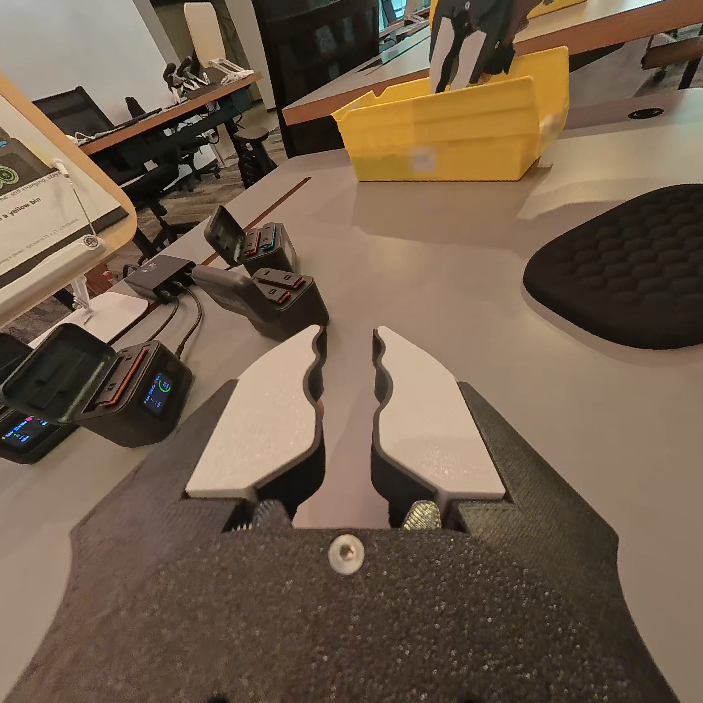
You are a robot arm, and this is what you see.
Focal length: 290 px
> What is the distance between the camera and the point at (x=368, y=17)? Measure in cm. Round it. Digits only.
93
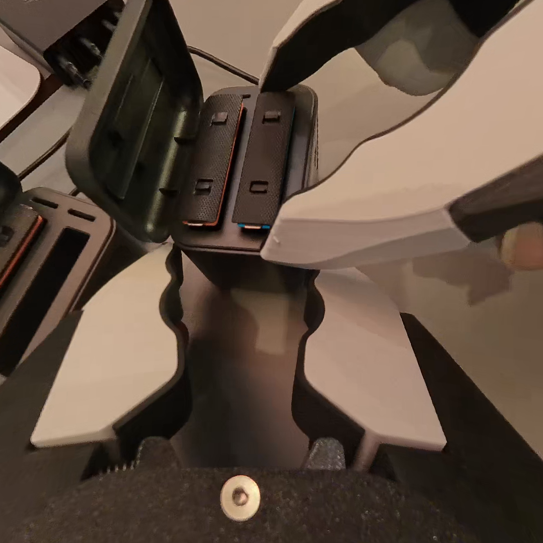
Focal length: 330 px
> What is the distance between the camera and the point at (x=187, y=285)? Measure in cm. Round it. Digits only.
16
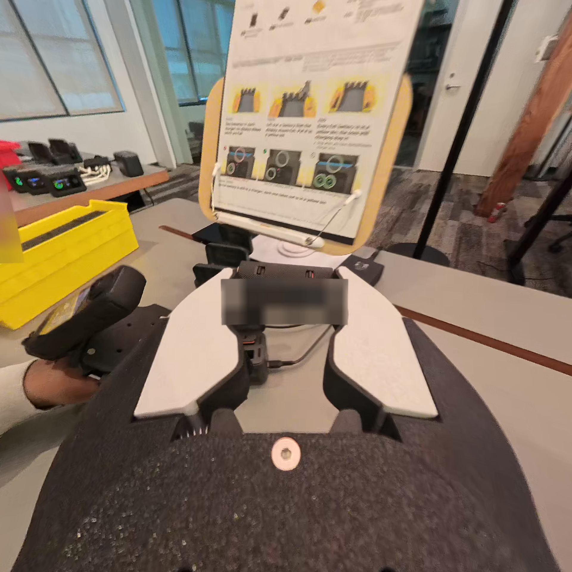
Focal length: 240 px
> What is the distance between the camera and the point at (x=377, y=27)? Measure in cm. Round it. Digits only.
28
